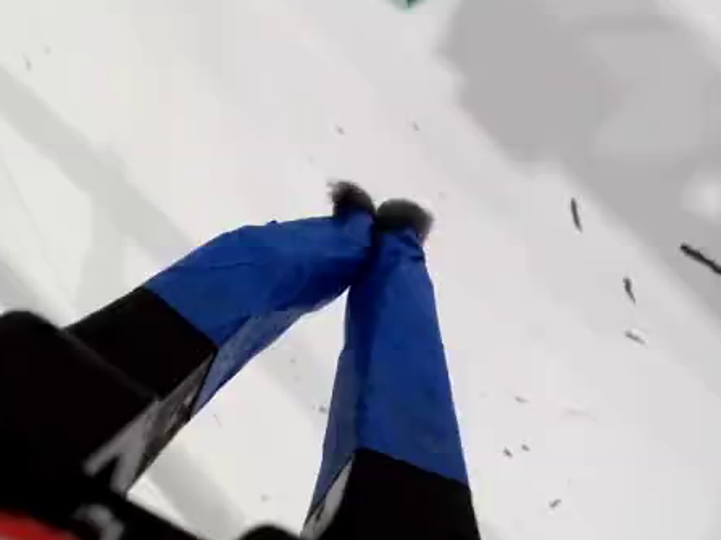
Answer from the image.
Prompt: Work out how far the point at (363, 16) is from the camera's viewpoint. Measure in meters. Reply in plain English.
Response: The estimated depth of the point at (363, 16) from the camera is 0.300m.

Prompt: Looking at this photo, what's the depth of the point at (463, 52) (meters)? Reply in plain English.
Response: From the lens, the point at (463, 52) is about 0.281m away.

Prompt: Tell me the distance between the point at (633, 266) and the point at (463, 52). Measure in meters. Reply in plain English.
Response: In the real scene, the point at (633, 266) and the point at (463, 52) are separated by 0.095m, point to point.

